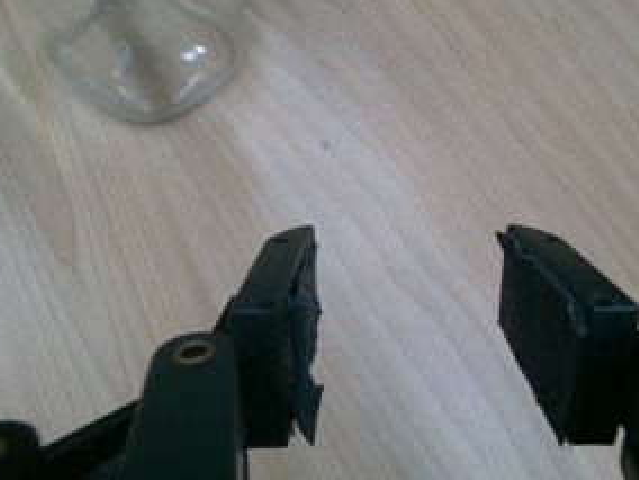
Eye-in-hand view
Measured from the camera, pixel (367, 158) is 23 cm away.
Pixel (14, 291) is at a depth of 18 cm.
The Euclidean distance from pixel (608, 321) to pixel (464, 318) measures 14 cm.
